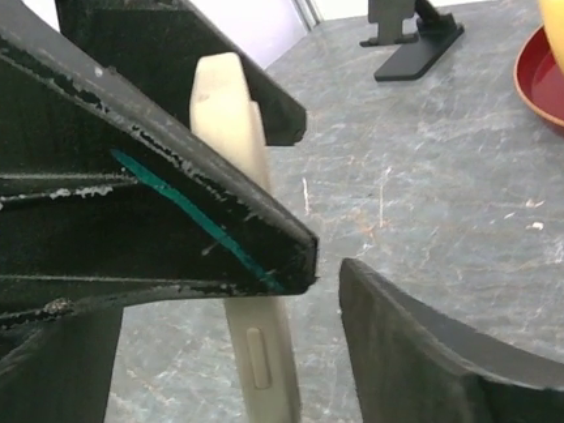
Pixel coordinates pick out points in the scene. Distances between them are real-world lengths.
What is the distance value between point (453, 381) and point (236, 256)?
40mm

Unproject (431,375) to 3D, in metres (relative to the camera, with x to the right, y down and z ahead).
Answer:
(0.023, 0.026, 0.083)

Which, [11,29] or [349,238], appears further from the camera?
[349,238]

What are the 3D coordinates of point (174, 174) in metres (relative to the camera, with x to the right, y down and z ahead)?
(-0.017, -0.006, 0.080)

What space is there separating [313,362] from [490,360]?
311 millimetres

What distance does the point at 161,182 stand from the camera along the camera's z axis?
3.18 inches

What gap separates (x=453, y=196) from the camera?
44.3cm

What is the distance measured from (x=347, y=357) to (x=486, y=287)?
10.6 centimetres

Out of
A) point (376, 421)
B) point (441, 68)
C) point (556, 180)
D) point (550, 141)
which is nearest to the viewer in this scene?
point (376, 421)

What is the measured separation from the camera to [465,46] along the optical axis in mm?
630

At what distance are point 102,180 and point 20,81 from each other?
19 millimetres

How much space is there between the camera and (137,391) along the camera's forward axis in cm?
44.0

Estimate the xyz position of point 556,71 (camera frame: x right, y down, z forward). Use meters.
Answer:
(0.259, -0.133, 0.498)

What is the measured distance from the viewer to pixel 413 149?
20.51 inches

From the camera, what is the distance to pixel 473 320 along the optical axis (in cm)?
34.6

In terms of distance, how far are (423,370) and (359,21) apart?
862 mm

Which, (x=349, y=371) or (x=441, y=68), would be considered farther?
(x=441, y=68)

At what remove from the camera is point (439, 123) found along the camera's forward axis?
532mm

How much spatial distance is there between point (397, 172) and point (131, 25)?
383mm

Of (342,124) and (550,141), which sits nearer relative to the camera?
(550,141)

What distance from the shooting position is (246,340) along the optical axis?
0.109 meters

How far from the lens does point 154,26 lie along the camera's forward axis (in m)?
0.154

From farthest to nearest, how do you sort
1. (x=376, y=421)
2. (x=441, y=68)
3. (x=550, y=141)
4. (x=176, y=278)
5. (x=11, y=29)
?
(x=441, y=68)
(x=550, y=141)
(x=376, y=421)
(x=176, y=278)
(x=11, y=29)
